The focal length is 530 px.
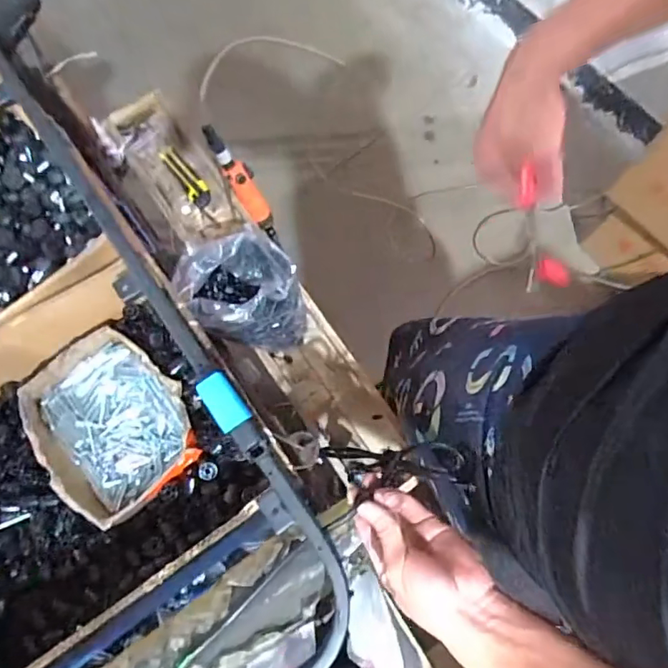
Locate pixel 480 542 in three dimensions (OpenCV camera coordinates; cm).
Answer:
(12.2, 17.3, 43.8)

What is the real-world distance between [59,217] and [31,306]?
0.143 m

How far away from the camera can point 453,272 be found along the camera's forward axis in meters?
1.563

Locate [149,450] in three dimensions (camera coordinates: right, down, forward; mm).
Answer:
(-229, 144, 654)

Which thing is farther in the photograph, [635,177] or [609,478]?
[635,177]

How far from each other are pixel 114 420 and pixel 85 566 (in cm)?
17.3

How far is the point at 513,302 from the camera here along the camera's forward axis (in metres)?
1.576

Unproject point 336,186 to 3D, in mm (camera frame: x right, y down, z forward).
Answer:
(8, -468, 1668)

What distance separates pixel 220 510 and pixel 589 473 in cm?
41.5

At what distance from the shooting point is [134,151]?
3.284ft

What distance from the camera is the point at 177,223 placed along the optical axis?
0.951 meters

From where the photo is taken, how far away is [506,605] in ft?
1.333

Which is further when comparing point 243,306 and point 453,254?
point 453,254

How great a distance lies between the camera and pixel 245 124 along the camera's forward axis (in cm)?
175.9

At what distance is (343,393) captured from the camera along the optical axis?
0.870 metres

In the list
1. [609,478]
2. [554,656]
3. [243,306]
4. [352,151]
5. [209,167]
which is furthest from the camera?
[352,151]

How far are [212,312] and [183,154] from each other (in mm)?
405

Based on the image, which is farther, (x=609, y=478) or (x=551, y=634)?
(x=551, y=634)

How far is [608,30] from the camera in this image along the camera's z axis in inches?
16.31

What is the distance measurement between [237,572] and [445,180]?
1.373 m

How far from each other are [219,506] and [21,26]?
71.9 centimetres

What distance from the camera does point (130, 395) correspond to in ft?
2.185

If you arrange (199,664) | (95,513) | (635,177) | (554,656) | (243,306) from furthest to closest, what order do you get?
1. (635,177)
2. (243,306)
3. (95,513)
4. (199,664)
5. (554,656)
